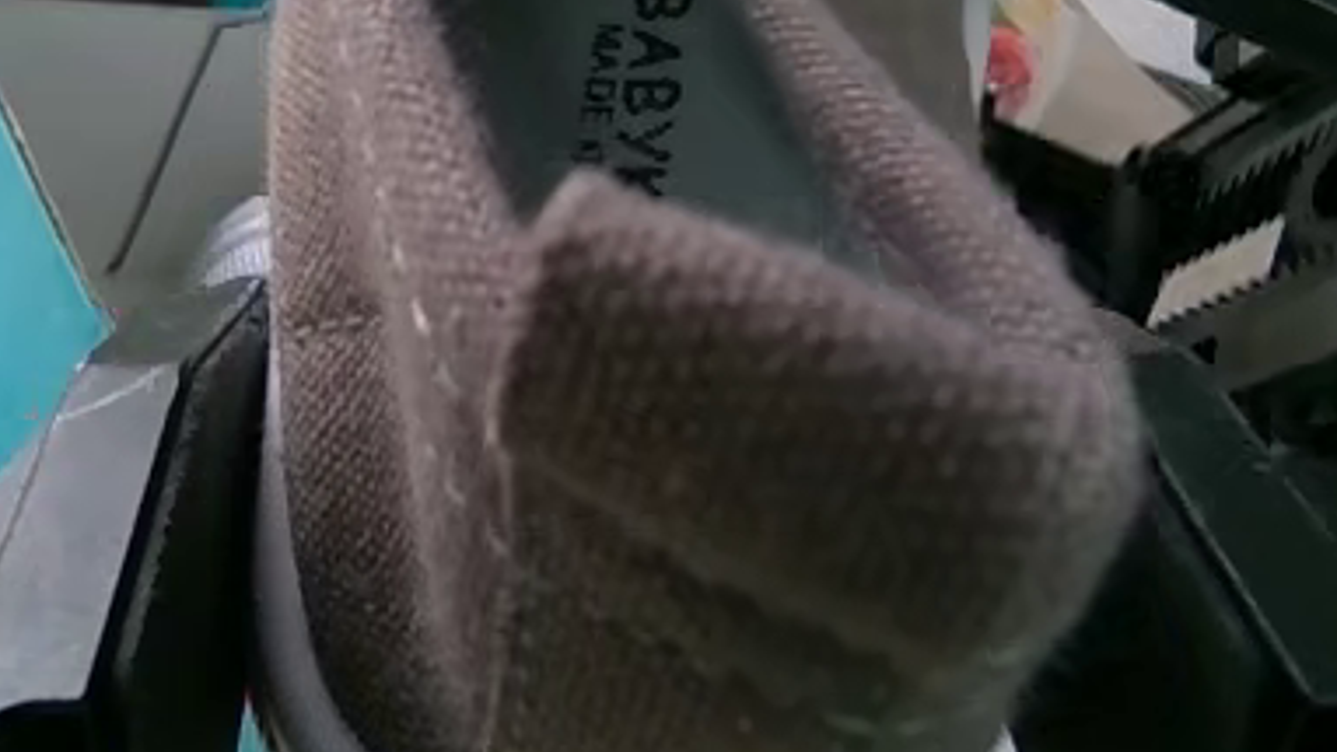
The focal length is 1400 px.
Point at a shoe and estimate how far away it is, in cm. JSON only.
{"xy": [701, 477], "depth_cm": 5.4}
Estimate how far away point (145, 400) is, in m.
0.078
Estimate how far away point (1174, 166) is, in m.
0.149
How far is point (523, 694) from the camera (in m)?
0.063
